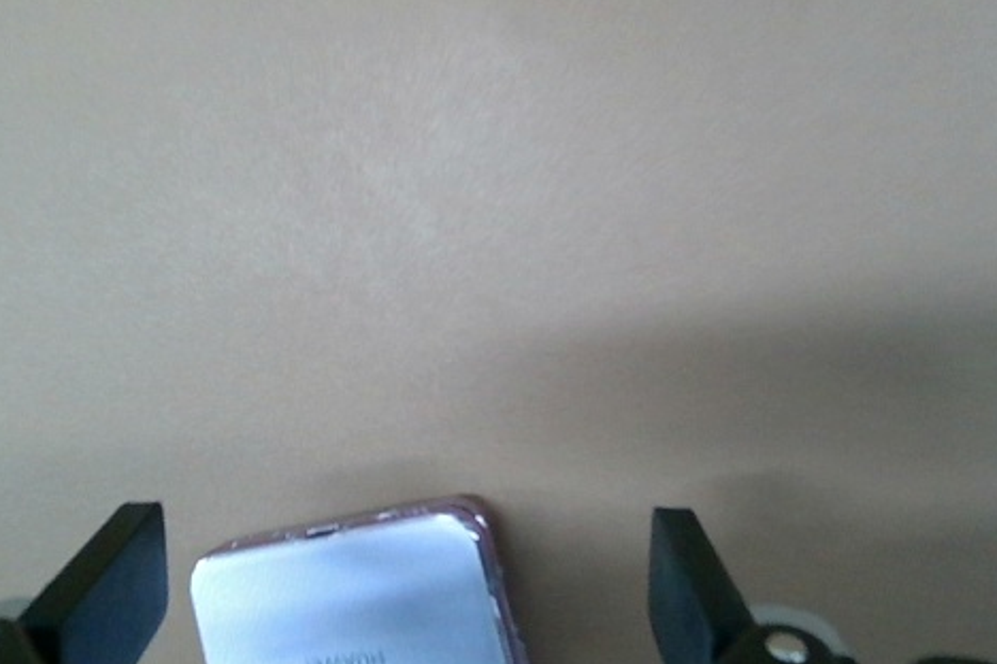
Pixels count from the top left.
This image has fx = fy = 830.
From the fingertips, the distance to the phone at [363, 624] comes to 1.5in.
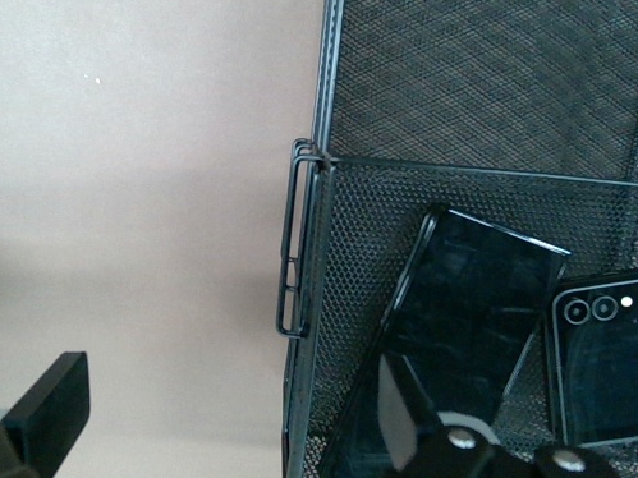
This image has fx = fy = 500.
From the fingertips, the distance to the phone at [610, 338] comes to 7.4in.
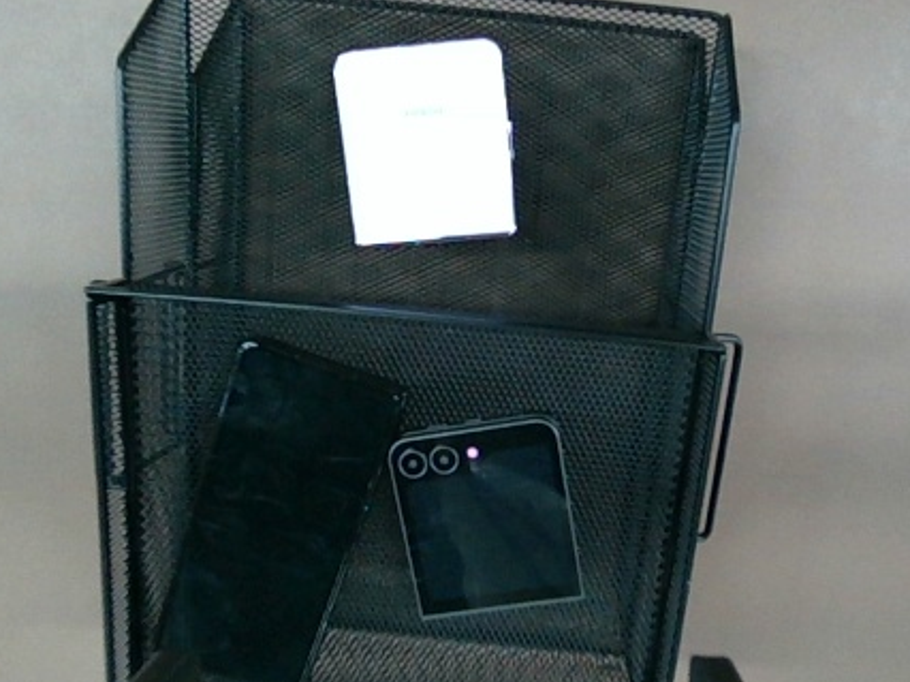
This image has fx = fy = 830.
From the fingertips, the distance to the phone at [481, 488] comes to 7.1in.
